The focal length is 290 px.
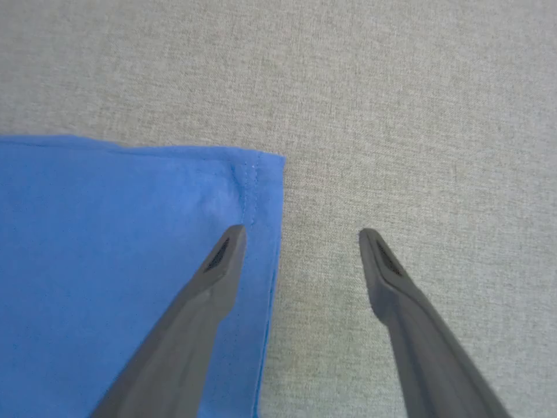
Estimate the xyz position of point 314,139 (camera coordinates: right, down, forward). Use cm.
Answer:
(1.9, -3.5, 14.2)

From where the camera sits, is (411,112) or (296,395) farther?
(411,112)

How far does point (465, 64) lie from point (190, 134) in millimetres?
156

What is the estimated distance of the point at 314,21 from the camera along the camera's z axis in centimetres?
15.6

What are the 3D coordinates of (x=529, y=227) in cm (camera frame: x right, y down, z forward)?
(12.9, 1.0, 13.8)

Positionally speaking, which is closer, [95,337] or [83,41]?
[95,337]

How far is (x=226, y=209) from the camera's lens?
0.130 m

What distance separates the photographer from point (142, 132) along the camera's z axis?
0.459 ft

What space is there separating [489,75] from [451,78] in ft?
0.078

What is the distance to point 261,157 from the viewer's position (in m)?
0.136

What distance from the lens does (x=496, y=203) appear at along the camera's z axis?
13.9cm

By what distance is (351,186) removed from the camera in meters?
0.138

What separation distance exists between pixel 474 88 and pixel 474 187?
5.8 centimetres

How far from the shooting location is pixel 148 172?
0.431 ft

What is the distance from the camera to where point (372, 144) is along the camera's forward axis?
143mm

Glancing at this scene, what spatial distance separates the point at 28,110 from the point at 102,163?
2.03 inches

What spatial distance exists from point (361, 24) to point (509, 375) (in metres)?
0.199

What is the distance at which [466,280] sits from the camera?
0.438 feet

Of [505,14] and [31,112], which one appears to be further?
[505,14]

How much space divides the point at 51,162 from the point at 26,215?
0.025m

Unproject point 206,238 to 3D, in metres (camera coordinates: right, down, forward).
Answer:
(-0.032, 0.013, 0.128)
